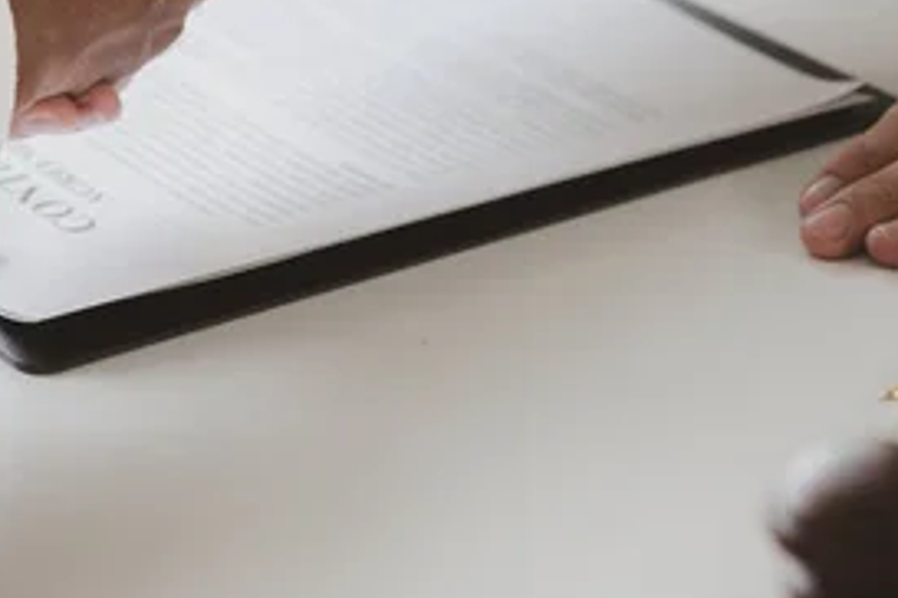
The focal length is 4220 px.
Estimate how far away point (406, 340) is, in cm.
121.7
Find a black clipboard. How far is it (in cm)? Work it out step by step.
Location: (425, 234)
Opposite edges: (11, 359), (847, 77)
Size in pixels = sqrt((847 - 11)^2 + (359 - 77)^2) = 882 px
True size ≈ 26.0 cm
Distance from the camera = focal length * true size / size in pixels = 4220 * 26.0 / 882 = 124.4 cm
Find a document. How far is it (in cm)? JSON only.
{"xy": [370, 106], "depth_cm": 133.2}
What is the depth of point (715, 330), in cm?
121.7
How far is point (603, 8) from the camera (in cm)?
141.2
